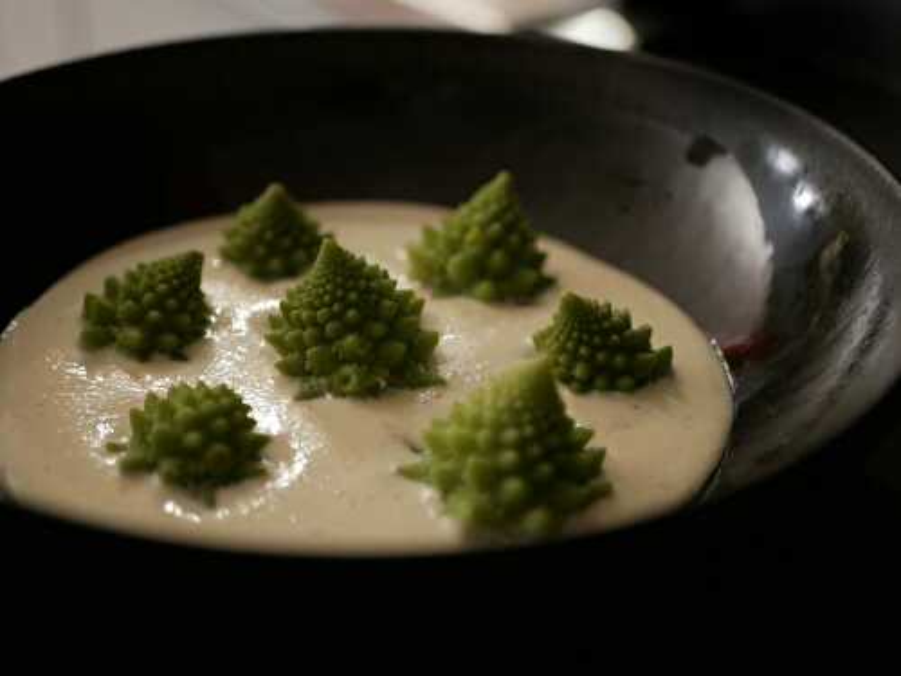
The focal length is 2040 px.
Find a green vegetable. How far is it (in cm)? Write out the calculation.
Position in the image: (512, 456)
Endpoints: (402, 467), (602, 462)
Apparent span = sqrt((602 - 402)^2 + (467 - 462)^2) = 200 px
Actual span: about 3.7 cm
Depth = focal length * actual span / apparent span = 2040 * 3.7 / 200 = 37.7 cm
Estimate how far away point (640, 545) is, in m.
0.347
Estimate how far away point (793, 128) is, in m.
0.486
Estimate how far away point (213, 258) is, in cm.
48.8
